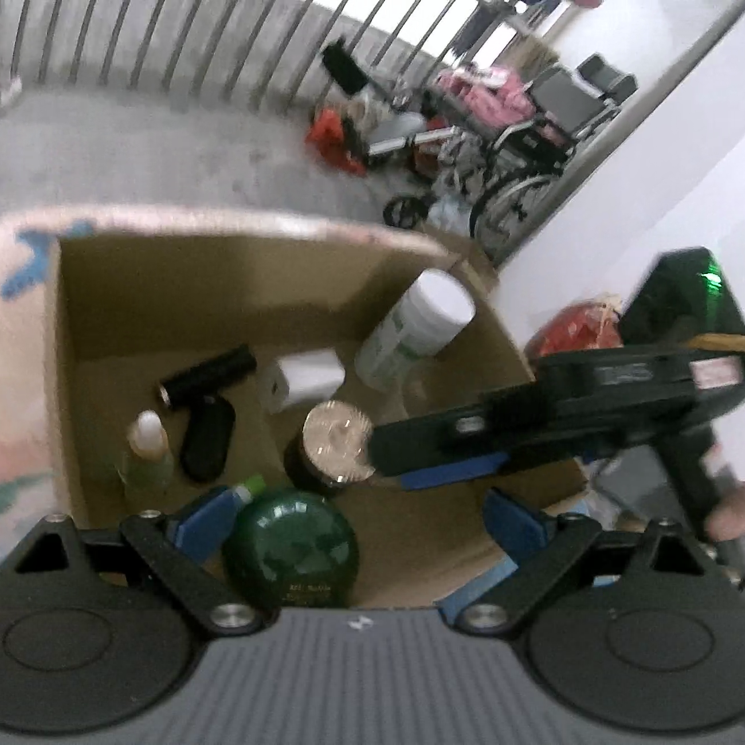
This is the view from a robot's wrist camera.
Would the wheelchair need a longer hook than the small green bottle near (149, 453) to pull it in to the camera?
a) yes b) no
a) yes

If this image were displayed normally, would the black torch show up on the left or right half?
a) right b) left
b) left

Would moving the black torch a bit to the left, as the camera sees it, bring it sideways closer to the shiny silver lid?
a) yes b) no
b) no

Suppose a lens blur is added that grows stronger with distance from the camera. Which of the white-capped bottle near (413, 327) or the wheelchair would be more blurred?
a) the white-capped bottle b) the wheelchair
b) the wheelchair

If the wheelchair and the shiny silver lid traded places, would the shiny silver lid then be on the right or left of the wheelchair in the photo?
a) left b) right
b) right

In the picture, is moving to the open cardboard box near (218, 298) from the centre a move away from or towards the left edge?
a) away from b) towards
b) towards

